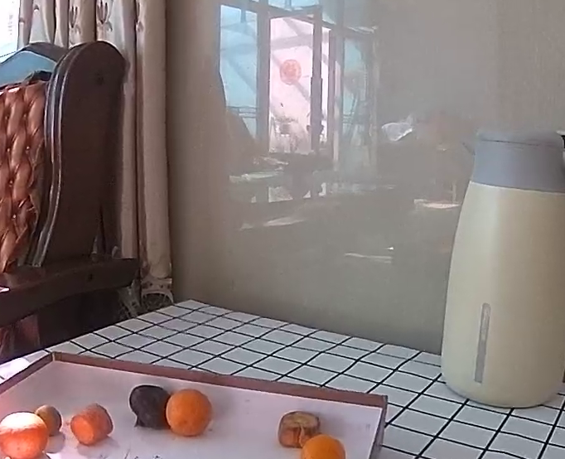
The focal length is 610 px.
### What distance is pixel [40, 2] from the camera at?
That's 99.7cm.

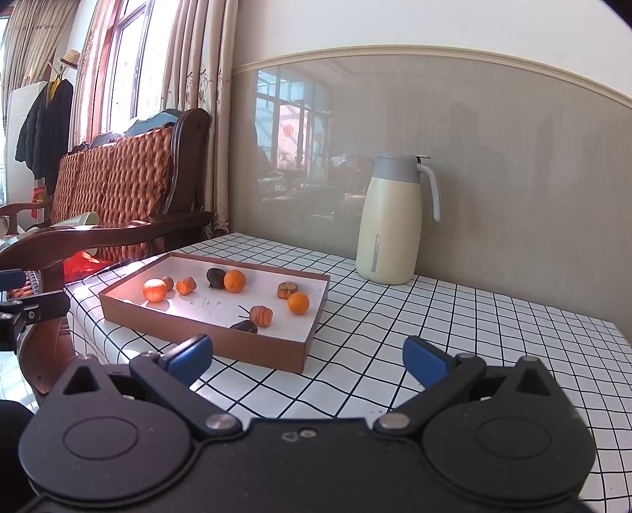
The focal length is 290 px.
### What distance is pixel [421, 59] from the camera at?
That's 54.0cm.

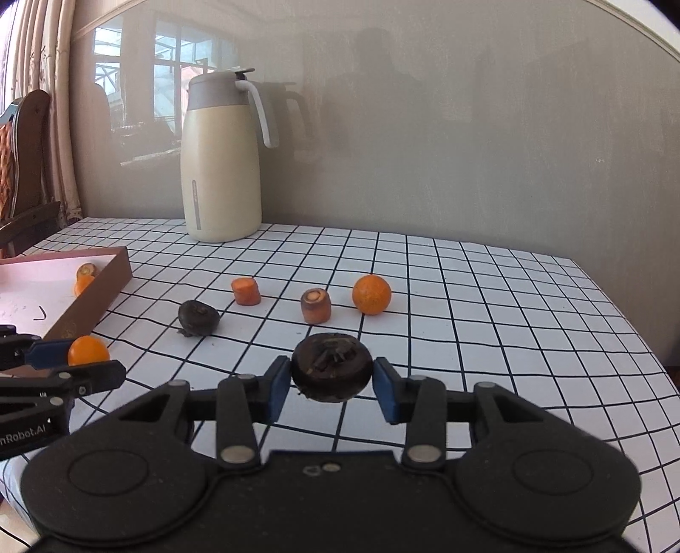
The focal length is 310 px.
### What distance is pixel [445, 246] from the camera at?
That's 48.8cm.

